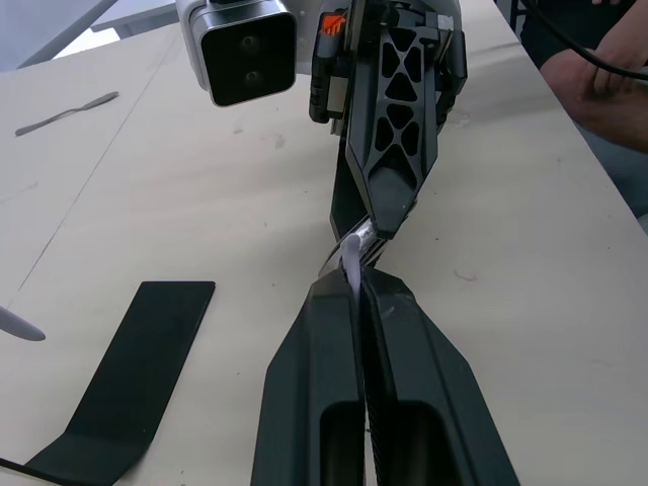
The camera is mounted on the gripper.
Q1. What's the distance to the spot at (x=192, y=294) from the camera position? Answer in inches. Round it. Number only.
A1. 10

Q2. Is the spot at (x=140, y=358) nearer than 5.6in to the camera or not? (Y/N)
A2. N

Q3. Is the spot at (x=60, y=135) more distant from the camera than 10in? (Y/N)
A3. Y

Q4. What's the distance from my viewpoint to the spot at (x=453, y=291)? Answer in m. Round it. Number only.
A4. 0.20

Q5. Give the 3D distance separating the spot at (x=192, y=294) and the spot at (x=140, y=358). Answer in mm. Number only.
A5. 46

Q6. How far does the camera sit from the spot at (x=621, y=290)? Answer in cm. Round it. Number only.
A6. 18

